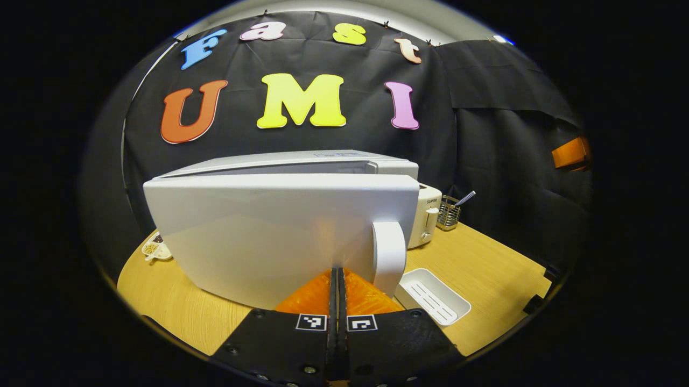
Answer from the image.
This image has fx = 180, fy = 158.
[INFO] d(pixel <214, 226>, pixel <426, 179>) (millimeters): 861
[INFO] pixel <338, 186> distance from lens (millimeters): 117
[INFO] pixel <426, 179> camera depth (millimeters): 787
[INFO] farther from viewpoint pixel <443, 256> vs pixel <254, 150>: pixel <254, 150>
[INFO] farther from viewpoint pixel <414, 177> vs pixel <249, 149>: pixel <249, 149>
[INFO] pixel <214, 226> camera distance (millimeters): 120
